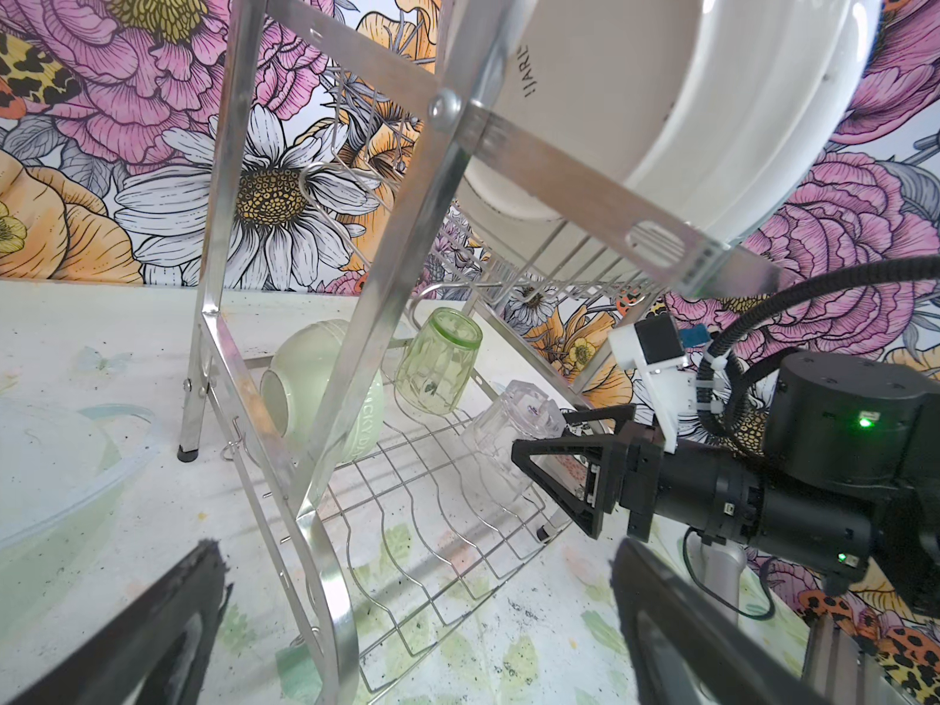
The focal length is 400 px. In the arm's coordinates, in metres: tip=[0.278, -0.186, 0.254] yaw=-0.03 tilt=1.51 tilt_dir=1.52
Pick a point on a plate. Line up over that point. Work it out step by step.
Plate: at (664, 91)
Spot straight below the gripper: below the picture
Gap right in the picture ~ 0.054 m
Gap up in the picture ~ 0.125 m
Picture right, in the arm's axes = (cos(yaw), sin(yaw)) = (cos(-0.03), sin(-0.03)) = (1.000, -0.030)
Picture up, in the arm's axes = (-sin(yaw), cos(yaw)) = (0.030, 1.000)
Move = gap right * picture right + gap up * picture up = 0.054 * (1.000, -0.030) + 0.125 * (0.030, 1.000) = (0.058, 0.123) m
Goal = tip + move = (0.278, -0.186) + (0.058, 0.123) = (0.336, -0.063) m
Distance to move = sqrt(0.058**2 + 0.123**2) = 0.136 m
Lined up already (within 0.02 m)? 0.136 >= 0.02, so no
